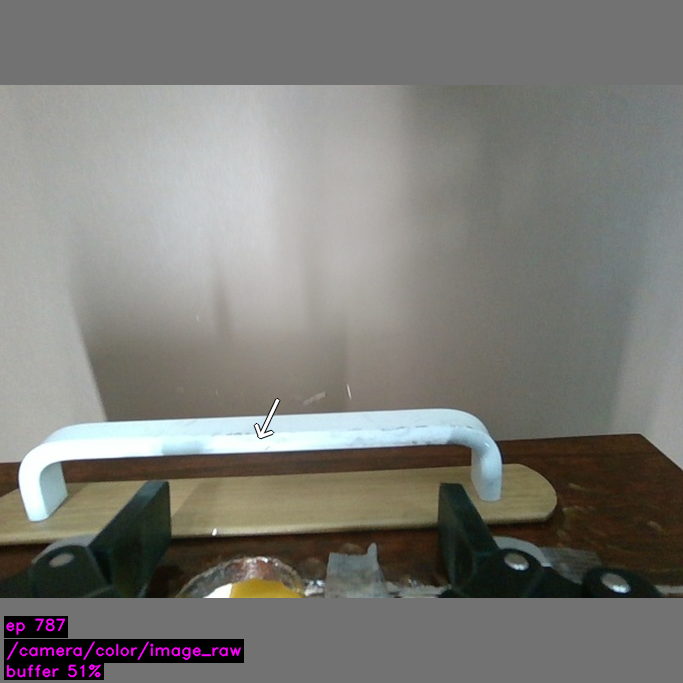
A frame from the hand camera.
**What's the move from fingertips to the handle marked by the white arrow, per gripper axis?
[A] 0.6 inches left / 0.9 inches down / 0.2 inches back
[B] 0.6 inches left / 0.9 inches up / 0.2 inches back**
[B] 0.6 inches left / 0.9 inches up / 0.2 inches back

